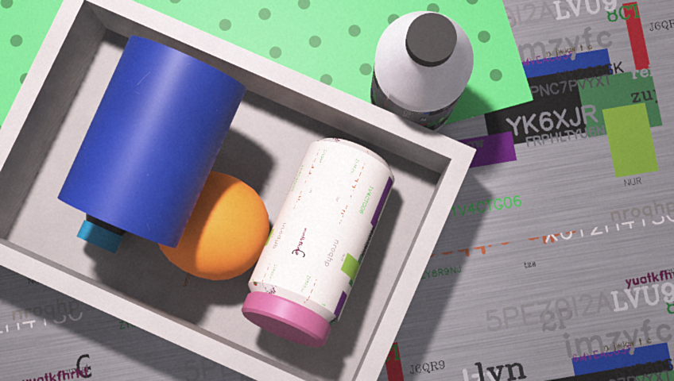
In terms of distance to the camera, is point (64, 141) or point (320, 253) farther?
point (64, 141)

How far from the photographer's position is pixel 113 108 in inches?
25.38

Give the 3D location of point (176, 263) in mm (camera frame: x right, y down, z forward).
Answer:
(-109, 50, 724)

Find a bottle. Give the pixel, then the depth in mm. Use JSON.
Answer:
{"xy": [421, 68], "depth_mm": 649}

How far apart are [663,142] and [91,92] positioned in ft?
1.41

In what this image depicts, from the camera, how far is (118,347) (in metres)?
0.78

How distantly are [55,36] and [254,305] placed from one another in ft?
0.76

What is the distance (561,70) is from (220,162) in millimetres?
266

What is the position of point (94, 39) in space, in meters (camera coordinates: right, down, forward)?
(-0.179, -0.112, 0.784)

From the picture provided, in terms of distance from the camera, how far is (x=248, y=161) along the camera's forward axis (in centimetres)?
78.8

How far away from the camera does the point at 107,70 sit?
79.7 cm

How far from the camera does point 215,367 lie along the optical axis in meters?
0.77

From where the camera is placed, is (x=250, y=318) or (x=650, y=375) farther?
(x=650, y=375)

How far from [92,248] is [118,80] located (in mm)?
176

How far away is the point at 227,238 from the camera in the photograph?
27.79 inches

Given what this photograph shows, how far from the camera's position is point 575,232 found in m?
0.79

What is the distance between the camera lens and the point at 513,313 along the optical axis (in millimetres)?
779
